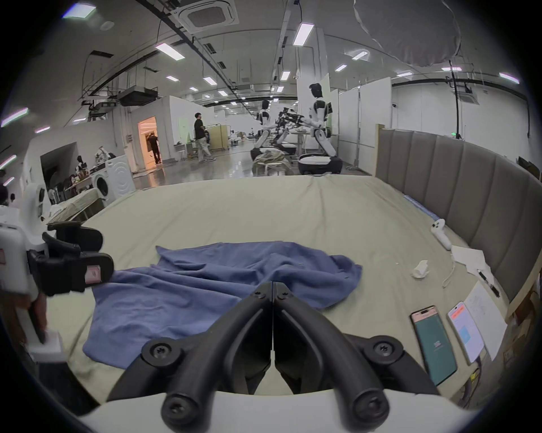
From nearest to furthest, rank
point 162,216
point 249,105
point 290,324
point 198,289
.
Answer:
1. point 290,324
2. point 198,289
3. point 162,216
4. point 249,105

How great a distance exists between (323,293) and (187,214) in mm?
539

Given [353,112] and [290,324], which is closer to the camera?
[290,324]

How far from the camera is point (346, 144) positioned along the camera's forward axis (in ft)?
10.29

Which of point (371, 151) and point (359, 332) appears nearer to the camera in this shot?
point (359, 332)

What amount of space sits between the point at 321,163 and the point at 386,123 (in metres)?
1.31

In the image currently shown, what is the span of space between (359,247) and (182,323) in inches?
16.53

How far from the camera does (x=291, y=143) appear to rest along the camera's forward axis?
439.0 centimetres

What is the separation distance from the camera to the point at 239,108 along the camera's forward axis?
5225 millimetres

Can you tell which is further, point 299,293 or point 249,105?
point 249,105

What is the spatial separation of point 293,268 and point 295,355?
220 millimetres

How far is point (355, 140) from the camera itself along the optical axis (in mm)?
2729

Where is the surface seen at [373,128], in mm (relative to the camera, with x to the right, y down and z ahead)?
(1756, -1522, 2114)

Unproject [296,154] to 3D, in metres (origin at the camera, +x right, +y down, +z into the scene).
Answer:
(0.710, -1.750, 4.243)

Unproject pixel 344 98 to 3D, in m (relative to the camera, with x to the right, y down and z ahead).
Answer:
(1.645, -2.662, 2.711)

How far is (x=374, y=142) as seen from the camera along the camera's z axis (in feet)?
7.21

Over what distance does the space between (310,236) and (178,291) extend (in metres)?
0.34

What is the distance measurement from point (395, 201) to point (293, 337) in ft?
2.57

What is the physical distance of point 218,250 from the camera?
0.38 meters

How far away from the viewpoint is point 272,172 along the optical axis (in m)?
1.49

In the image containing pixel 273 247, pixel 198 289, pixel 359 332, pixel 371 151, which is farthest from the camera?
pixel 371 151

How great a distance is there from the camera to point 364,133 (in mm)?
2400

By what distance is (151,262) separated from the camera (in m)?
0.34
